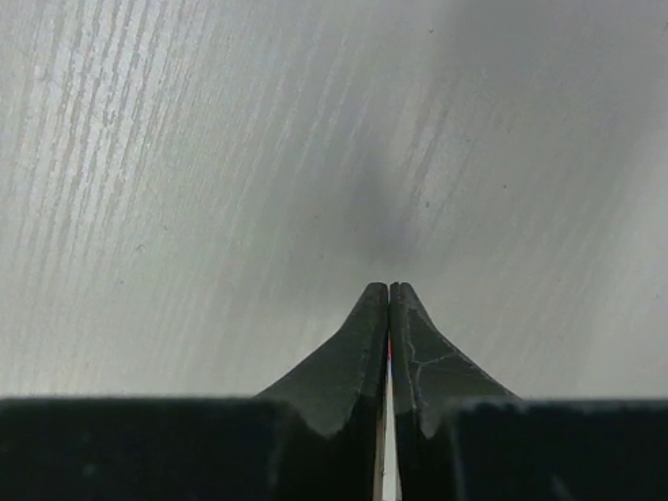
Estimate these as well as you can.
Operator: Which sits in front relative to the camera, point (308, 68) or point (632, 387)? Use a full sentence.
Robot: Between point (308, 68) and point (632, 387), the lens is nearest to point (308, 68).
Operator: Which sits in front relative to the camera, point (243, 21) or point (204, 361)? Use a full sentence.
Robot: Between point (243, 21) and point (204, 361), the lens is nearest to point (243, 21).
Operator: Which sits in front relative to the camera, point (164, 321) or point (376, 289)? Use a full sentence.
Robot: Between point (164, 321) and point (376, 289), the lens is nearest to point (376, 289).
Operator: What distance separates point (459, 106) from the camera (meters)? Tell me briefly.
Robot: The picture puts point (459, 106) at a depth of 0.145 m.
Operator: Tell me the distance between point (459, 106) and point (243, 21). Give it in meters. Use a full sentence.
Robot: Measured point to point, point (459, 106) and point (243, 21) are 0.056 m apart.
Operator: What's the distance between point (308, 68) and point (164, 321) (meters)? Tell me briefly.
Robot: The distance of point (308, 68) from point (164, 321) is about 0.076 m.
